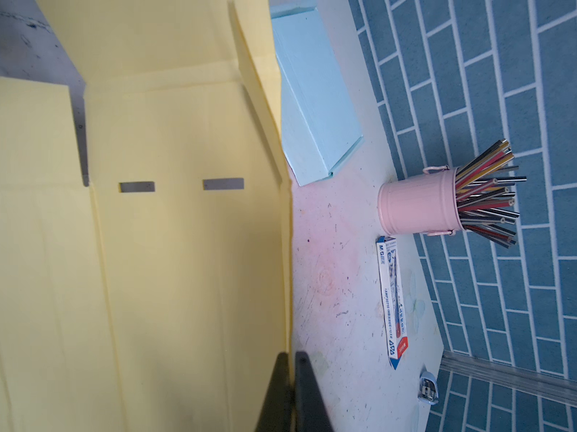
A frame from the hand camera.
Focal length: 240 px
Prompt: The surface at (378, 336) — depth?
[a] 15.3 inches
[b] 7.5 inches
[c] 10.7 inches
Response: a

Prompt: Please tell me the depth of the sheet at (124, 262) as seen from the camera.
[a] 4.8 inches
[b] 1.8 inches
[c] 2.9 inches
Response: a

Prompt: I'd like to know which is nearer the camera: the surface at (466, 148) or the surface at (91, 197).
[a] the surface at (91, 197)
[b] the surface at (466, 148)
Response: a

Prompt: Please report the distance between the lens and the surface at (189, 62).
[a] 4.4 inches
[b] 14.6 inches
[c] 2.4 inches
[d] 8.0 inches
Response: a

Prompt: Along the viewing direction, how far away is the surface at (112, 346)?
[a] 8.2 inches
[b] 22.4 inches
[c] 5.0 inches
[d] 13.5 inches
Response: c

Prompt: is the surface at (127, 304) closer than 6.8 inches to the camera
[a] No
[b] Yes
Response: b

